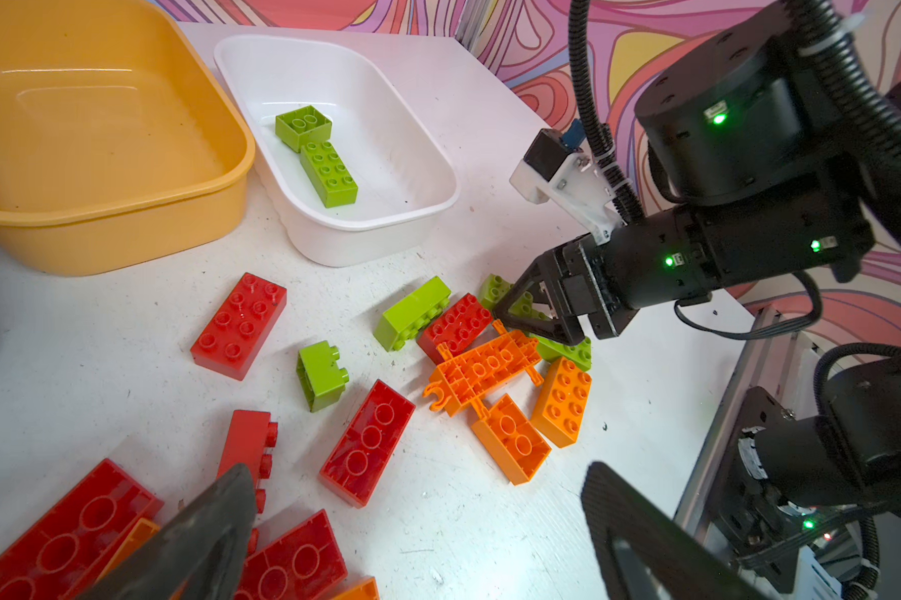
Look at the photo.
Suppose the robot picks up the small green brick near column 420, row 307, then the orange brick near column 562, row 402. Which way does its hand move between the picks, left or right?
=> right
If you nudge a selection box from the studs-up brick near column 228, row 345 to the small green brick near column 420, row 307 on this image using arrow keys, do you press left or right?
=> right
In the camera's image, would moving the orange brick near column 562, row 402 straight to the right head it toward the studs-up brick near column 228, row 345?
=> no
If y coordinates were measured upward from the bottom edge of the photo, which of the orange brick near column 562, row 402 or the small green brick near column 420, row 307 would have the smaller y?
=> the orange brick
